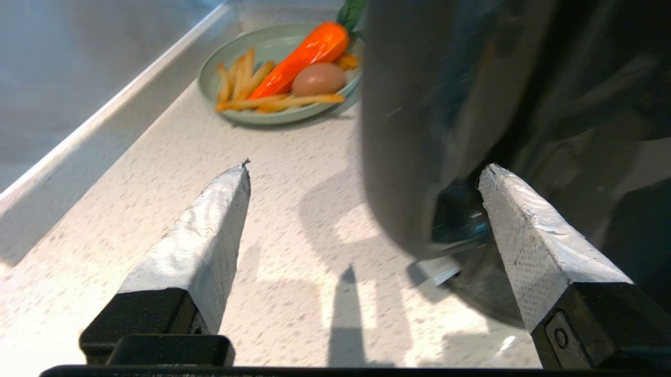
### Distance between pixel [249, 59] and pixel [82, 40] please
In m, please.
about 0.178 m

### the depth at pixel [36, 38], in m?
about 0.286 m

### Let me check the distance from pixel [525, 235] to pixel [112, 126]. In m, please.
about 0.389 m

### Range to pixel [473, 355], in m?
about 0.210 m

### Check if pixel [82, 40] is closer to camera than pixel [405, 300].
no

